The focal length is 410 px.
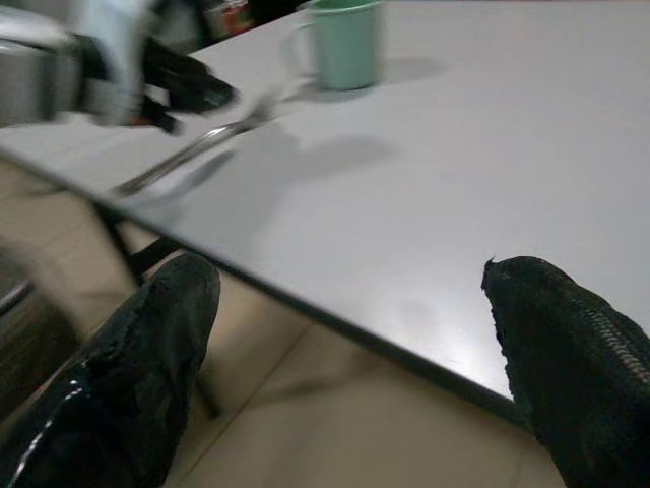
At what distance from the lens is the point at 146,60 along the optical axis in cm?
27.8

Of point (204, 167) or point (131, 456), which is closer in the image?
point (131, 456)

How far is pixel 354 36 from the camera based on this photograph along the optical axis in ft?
1.309

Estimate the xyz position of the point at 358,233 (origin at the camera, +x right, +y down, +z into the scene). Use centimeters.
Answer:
(2.1, -0.4, 25.4)

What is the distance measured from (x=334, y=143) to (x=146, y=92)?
14.8 centimetres

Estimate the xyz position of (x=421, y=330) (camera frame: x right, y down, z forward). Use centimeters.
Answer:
(4.6, 4.2, 19.3)

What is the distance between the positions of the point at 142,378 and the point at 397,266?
0.178 m

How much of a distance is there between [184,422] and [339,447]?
2.705 feet

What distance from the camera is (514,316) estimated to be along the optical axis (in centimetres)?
8.6

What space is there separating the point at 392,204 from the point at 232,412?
2.542ft

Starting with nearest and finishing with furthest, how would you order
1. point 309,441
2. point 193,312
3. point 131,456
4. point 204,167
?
point 131,456
point 193,312
point 204,167
point 309,441

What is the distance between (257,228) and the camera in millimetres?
273

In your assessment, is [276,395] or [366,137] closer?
[366,137]

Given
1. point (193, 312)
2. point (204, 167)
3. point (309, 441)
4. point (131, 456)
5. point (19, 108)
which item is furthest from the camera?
point (309, 441)

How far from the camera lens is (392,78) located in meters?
0.435

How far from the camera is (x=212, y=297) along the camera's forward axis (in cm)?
9.7

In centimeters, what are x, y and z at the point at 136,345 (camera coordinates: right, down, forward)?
(-2.9, 1.6, 6.4)

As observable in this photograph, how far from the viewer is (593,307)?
70 millimetres

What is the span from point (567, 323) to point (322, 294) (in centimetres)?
15.6

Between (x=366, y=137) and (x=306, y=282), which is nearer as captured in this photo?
(x=306, y=282)

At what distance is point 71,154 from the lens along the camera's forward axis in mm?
396

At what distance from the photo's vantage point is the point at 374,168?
1.014 feet

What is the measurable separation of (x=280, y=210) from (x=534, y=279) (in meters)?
0.215
